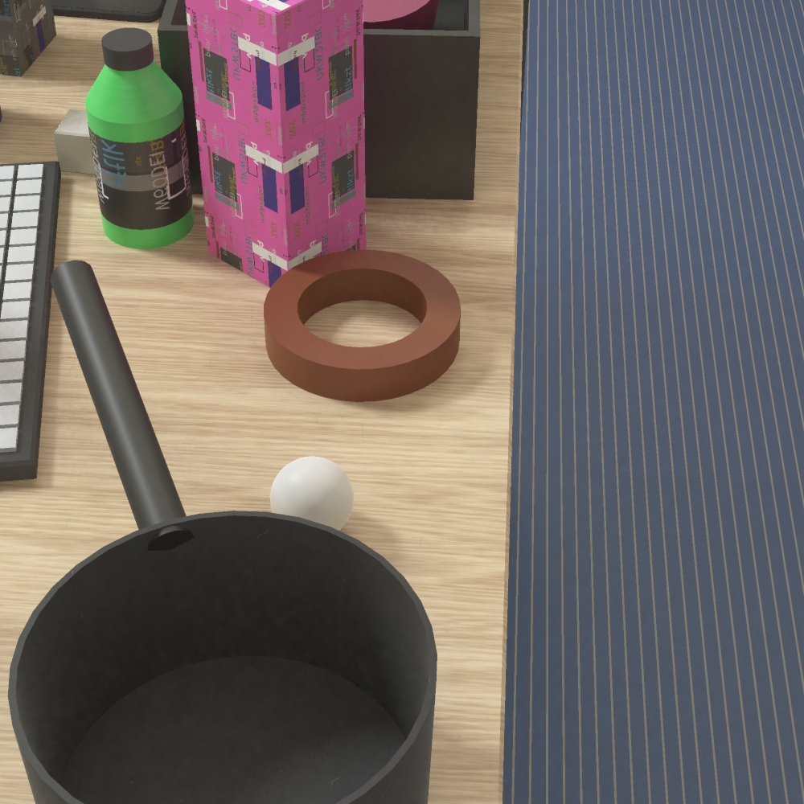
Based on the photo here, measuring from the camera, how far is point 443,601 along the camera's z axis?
2.568 ft

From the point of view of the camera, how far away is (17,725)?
60.6 cm

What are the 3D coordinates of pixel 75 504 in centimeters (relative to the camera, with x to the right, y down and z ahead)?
(-17.2, 5.4, 83.3)

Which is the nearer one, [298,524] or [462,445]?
[298,524]

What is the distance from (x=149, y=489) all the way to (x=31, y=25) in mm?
597

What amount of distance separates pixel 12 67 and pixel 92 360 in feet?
1.65

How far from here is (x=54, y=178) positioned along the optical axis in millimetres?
1047

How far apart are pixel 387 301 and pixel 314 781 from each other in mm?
355

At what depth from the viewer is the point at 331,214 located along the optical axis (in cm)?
96.3

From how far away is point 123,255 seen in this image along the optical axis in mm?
1004

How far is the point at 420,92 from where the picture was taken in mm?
1002

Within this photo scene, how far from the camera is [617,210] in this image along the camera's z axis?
98.06 inches

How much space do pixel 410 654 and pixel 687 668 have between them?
1.17 m

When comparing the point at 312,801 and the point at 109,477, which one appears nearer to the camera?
the point at 312,801

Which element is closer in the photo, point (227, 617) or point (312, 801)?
point (312, 801)

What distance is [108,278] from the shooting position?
3.233 ft

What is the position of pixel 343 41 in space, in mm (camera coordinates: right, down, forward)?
(-33, -205, 898)

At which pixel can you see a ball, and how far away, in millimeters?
[313,492], 786 millimeters
